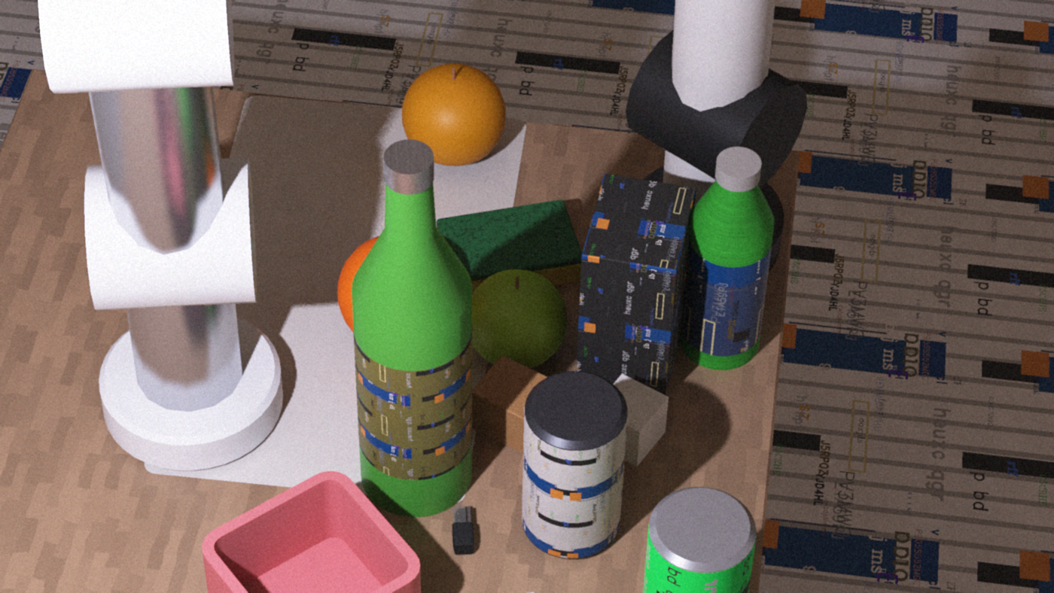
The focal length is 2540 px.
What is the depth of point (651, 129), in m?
1.780
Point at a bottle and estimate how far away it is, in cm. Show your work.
Pixel: (727, 265)
Opposite edges: (687, 254), (769, 262)
Size in pixels = √((769 - 687)² + (262 - 254)²) = 82 px
True size ≈ 5.6 cm
Depth = focal length · true size / size in pixels = 2540 · 5.6 / 82 = 173.5 cm
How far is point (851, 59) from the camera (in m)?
3.138
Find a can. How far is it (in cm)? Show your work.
Pixel: (573, 463)
Opposite edges: (523, 463), (623, 466)
Size in pixels = √((623 - 523)² + (466 - 463)²) = 100 px
True size ≈ 6.4 cm
Depth = focal length · true size / size in pixels = 2540 · 6.4 / 100 = 162.6 cm
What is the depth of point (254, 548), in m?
1.646
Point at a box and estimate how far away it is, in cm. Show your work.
Pixel: (634, 280)
Opposite edges: (622, 373), (643, 180)
Size in pixels = √((643 - 622)² + (373 - 180)²) = 194 px
True size ≈ 13.7 cm
Depth = focal length · true size / size in pixels = 2540 · 13.7 / 194 = 179.4 cm
